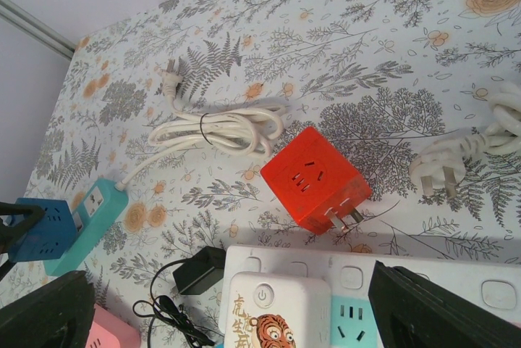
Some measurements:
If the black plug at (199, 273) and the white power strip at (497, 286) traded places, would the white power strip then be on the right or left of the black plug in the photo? left
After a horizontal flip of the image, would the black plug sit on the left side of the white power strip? no
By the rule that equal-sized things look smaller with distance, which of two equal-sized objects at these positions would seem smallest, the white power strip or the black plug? the black plug
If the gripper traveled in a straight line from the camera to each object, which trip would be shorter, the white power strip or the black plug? the white power strip
